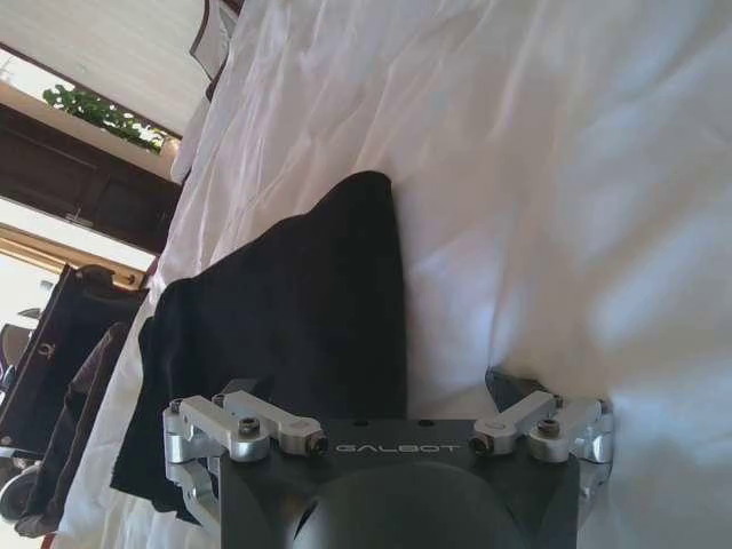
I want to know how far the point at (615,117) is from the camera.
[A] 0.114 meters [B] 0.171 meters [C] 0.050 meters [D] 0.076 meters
B
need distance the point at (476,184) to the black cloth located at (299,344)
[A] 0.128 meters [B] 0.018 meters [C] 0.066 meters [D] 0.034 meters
A
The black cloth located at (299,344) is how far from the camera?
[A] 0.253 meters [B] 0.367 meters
A
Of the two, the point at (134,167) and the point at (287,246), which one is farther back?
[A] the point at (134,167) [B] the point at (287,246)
A
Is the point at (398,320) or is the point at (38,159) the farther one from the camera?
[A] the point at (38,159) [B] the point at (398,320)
A
